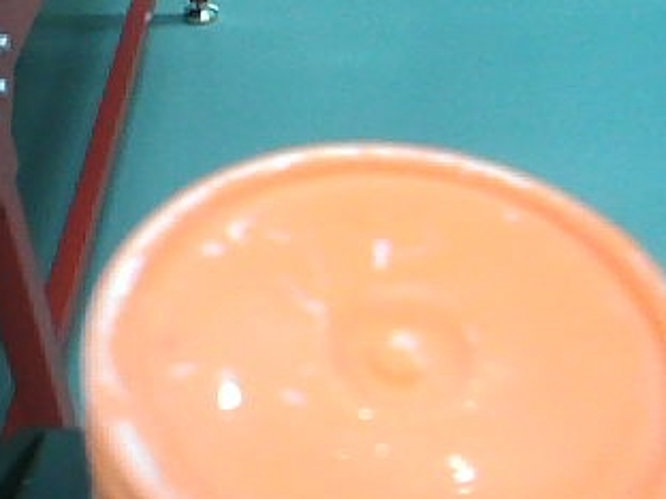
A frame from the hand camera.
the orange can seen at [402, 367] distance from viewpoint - 0.084m.
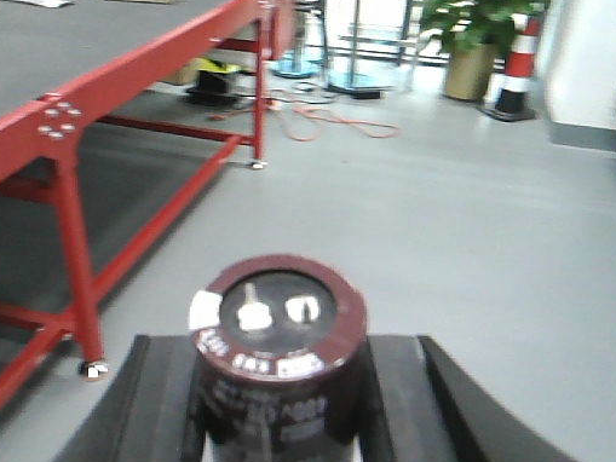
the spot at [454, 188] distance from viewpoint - 2.590m.
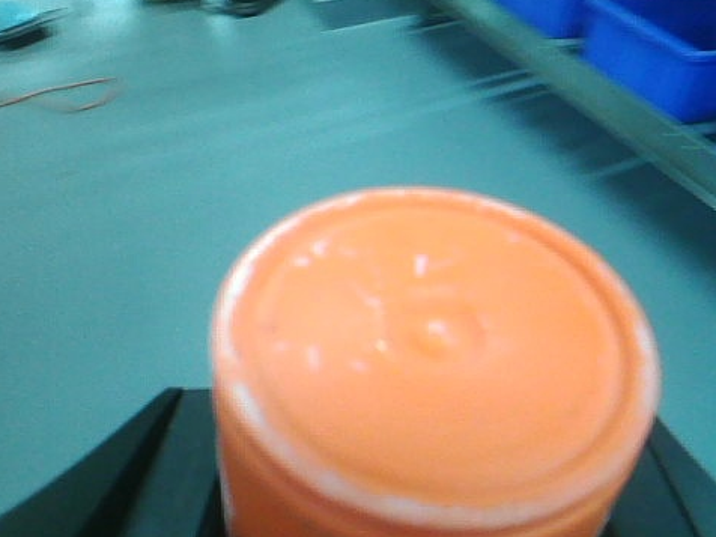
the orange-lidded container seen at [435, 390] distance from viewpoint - 0.086m.
